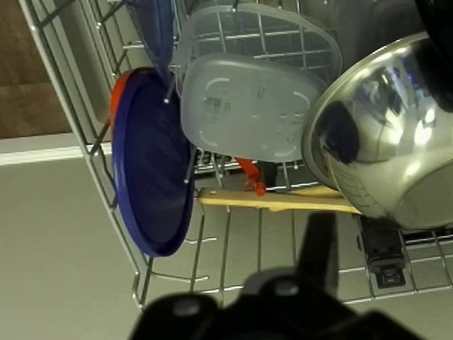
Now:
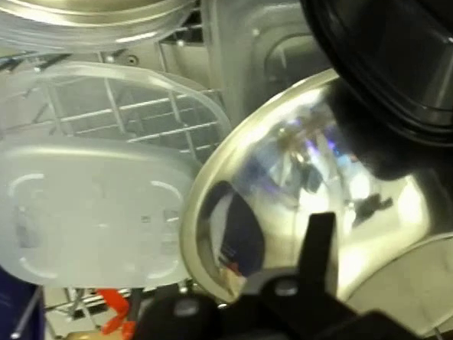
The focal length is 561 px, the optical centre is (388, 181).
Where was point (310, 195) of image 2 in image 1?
[394, 115]
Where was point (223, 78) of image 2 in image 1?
[340, 21]
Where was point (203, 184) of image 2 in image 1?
[325, 99]
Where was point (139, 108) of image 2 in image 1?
[278, 35]
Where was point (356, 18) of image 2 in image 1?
[448, 9]
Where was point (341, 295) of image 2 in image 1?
[406, 183]
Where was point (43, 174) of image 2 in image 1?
[228, 78]
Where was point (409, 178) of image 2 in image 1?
out of view
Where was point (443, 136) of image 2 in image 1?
out of view
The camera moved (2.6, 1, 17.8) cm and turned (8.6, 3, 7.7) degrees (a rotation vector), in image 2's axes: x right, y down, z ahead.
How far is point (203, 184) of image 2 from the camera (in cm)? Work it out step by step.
Same point in image 1: (325, 99)
Lens distortion: small
With the camera's turn undone = (325, 99) rotated by (-8.6, -3, -7.7) degrees = (291, 194)
Parallax in x = 291 - 203 = 88 px
Pixels from centre = 291 - 388 = -97 px
Depth = (focal length * move right - pixels from centre * move ahead) / parallax = (561 * 2.6 - (-97) * 17.8) / 88 = (1458.6 - (-1726.6)) / 88 = 3185.2 / 88 = 36.2 cm
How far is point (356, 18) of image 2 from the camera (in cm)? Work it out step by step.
Same point in image 1: (448, 9)
Lens distortion: small
With the camera's turn undone = (448, 9) rotated by (-8.6, -3, -7.7) degrees = (400, 94)
Parallax in y = 94 - 18 = 76 px
Pixels from centre = 94 - 181 = -87 px
Depth = (focal length * move down - pixels from centre * move ahead) / parallax = (561 * 1 - (-87) * 17.8) / 76 = (561 - (-1548.6)) / 76 = 2109.6 / 76 = 27.8 cm
